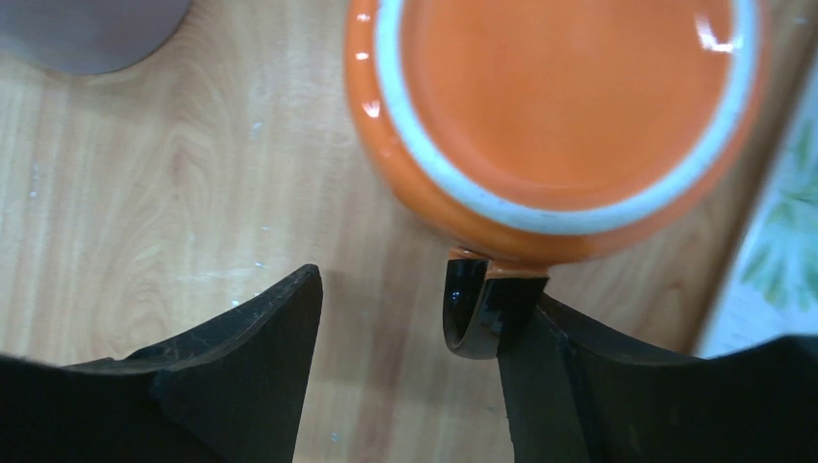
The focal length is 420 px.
The orange mug @ (555,115) is located 0.09 metres from the end effector's fingertips.
The arm's lateral step to align the jaws with the leaf-print tray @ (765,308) is 0.15 metres to the right.
The handle @ (492,291) is positioned to the gripper's right.
